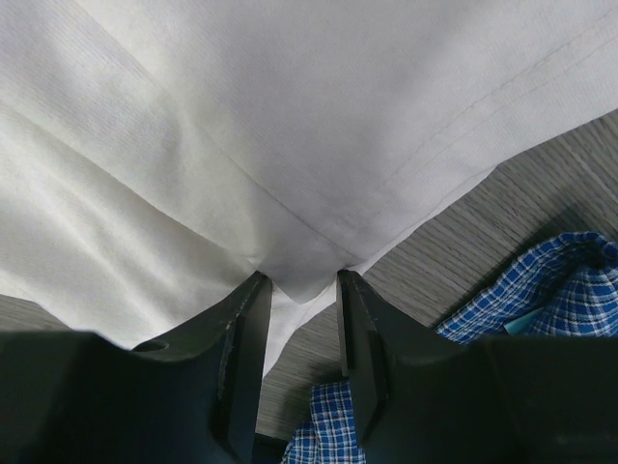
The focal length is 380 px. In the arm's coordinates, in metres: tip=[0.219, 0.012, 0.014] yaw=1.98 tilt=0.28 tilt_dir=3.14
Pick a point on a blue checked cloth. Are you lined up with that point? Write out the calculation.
Blue checked cloth: at (580, 299)
Spot straight below the gripper: (303, 277)
Gap right in the picture ≈ 0.095 m
Gap up in the picture ≈ 0.007 m (as if seen from straight overhead; perspective puts the point's pixel below the landing spot)
Picture right, in the arm's axes = (cos(yaw), sin(yaw)) = (cos(1.98), sin(1.98)) = (-0.398, 0.917)
Picture up, in the arm's axes = (-sin(yaw), cos(yaw)) = (-0.917, -0.398)
Move = gap right × picture right + gap up × picture up = 0.095 × (-0.398, 0.917) + 0.007 × (-0.917, -0.398) = (-0.044, 0.084) m
New position = tip + move = (0.219, 0.012) + (-0.044, 0.084) = (0.175, 0.096) m
Length of the move = √((-0.044)² + 0.084²) = 0.095 m
Lined up (within 0.02 m)? 0.095 ≥ 0.02, so no
